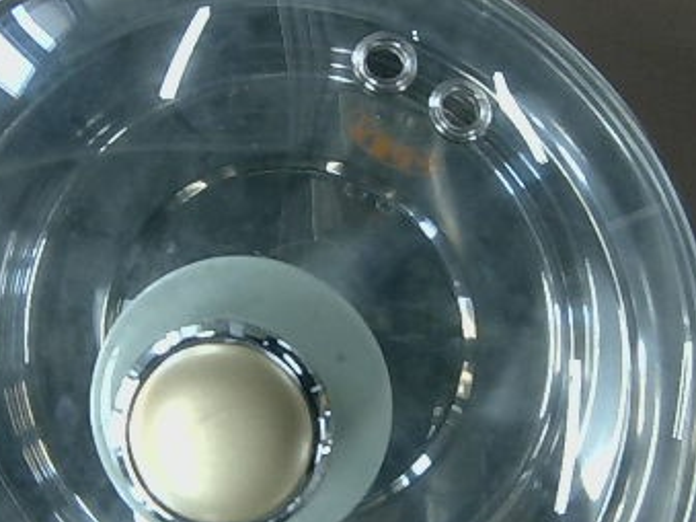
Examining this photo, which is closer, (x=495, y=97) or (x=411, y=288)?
(x=495, y=97)

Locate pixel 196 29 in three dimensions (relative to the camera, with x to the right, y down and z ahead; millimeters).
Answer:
(-44, -67, 273)

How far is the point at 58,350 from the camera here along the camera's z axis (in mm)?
321

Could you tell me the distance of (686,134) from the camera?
37.4 cm

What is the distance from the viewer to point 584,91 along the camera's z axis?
0.24 m

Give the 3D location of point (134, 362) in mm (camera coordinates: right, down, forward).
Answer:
(-44, 21, 198)

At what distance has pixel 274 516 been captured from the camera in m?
0.19

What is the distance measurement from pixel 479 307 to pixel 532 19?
0.380 feet

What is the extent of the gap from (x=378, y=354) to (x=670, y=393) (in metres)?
0.08

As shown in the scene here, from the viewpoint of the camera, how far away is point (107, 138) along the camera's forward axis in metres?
0.30

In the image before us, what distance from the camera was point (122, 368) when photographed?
0.689ft

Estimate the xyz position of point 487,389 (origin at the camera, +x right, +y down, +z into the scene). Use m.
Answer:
(0.048, 0.044, 0.330)

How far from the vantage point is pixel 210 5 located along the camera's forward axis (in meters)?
0.26

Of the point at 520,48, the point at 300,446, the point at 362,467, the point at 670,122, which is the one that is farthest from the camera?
the point at 670,122

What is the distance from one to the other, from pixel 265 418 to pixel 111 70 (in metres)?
0.14

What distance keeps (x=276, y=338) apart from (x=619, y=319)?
0.11 m

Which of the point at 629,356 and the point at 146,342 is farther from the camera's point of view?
the point at 629,356

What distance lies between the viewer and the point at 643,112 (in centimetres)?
37.4

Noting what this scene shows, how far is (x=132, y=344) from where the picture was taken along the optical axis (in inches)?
8.34

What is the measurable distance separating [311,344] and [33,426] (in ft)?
0.49

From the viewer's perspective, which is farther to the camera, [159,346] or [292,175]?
[292,175]

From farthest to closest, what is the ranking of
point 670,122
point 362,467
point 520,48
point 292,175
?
point 670,122 > point 292,175 > point 520,48 > point 362,467

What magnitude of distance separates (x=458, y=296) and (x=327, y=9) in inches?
4.62
